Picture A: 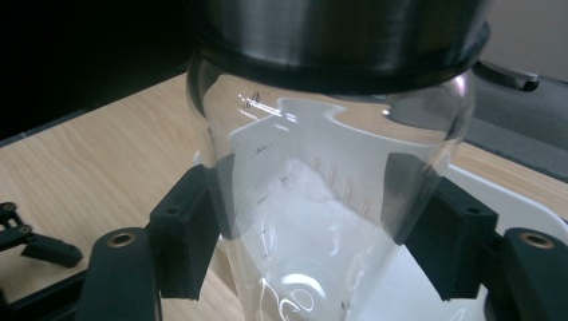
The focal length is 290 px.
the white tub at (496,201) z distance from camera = 20.3 centimeters
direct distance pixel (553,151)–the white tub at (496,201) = 147.5 centimeters
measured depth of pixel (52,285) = 23.1 centimeters
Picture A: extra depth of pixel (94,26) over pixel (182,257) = 48.7 centimeters
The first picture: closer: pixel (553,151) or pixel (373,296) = Pixel (373,296)
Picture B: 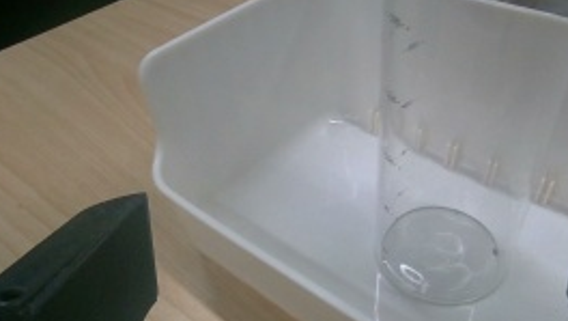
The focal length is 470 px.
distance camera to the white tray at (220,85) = 22.2 centimeters
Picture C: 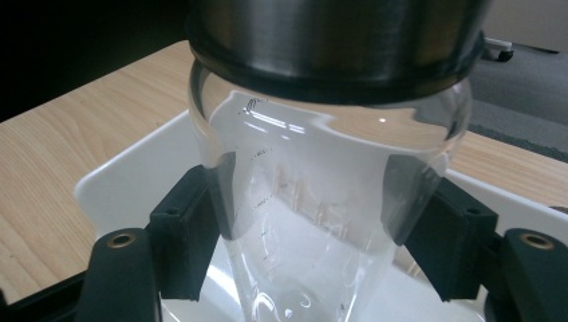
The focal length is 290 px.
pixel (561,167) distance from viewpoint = 27.0 centimeters
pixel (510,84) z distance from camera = 143.6 centimeters
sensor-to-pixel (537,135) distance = 118.4 centimeters
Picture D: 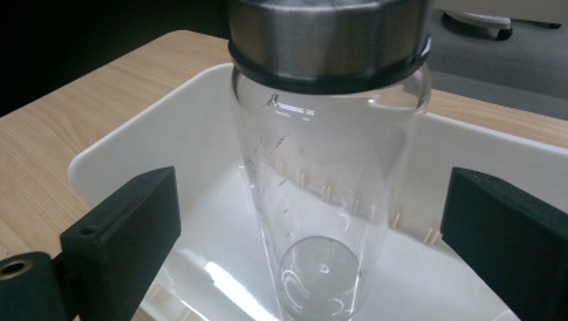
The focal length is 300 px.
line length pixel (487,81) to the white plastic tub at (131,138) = 159.0 centimeters
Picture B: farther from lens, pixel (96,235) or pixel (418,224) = Pixel (418,224)
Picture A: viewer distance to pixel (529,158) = 123.2 centimeters
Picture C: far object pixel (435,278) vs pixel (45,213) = Pixel (45,213)
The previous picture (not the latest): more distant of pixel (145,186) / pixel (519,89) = Pixel (519,89)
